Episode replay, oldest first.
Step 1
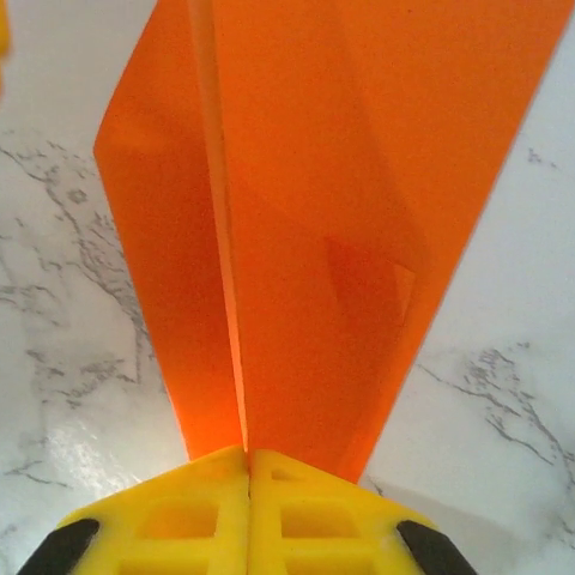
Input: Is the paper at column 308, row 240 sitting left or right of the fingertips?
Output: I'm going with right.
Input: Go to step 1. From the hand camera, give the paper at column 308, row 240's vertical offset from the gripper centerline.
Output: About 1.4 in up.
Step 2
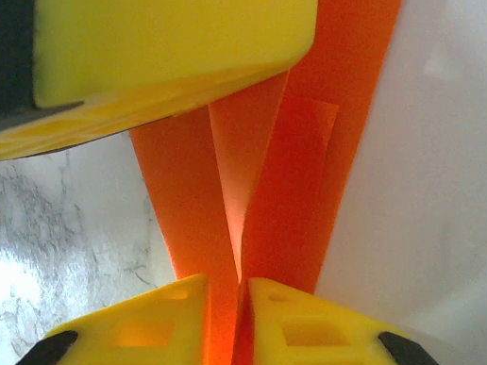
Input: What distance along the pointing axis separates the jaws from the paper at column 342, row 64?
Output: Roughly 0.7 in ahead of the tips.
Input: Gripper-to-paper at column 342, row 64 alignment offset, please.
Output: The move is 1.0 in to the right and 2.1 in up.
